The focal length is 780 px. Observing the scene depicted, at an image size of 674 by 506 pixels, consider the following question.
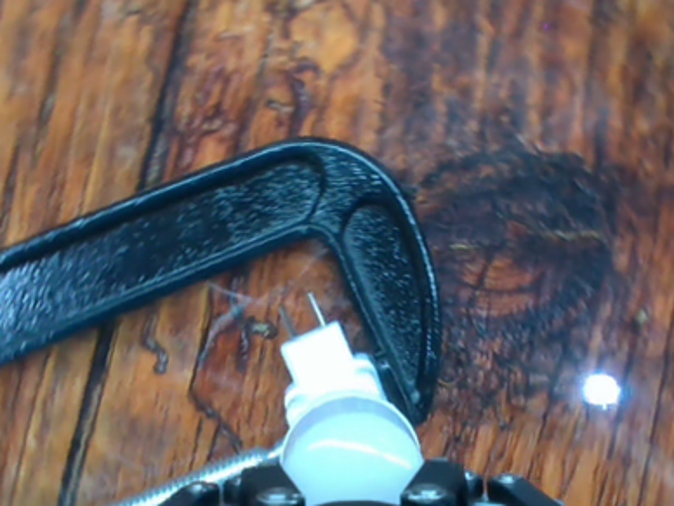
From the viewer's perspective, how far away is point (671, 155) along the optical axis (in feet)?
1.163

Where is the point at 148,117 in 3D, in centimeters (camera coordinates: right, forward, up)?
(-8.4, 35.4, 6.0)

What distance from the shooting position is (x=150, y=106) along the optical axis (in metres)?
0.354

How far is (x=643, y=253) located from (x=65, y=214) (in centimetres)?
26.3

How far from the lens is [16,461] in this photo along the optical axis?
1.189ft

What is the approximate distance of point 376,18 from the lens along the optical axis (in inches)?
13.86

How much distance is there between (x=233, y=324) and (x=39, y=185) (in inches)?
4.16

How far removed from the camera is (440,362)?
36.0 cm

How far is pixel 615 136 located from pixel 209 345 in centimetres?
20.8

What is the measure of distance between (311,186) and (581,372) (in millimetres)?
152

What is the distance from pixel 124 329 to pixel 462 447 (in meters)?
0.164

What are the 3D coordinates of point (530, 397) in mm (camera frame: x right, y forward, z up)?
(90, 362, -67)

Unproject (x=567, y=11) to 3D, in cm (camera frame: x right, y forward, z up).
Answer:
(10.3, 34.9, 10.8)

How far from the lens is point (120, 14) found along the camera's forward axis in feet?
1.155

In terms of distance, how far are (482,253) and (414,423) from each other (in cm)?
8.3

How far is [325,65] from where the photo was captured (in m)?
0.353

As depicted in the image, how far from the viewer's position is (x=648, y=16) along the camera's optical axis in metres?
0.342

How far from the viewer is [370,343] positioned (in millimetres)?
341
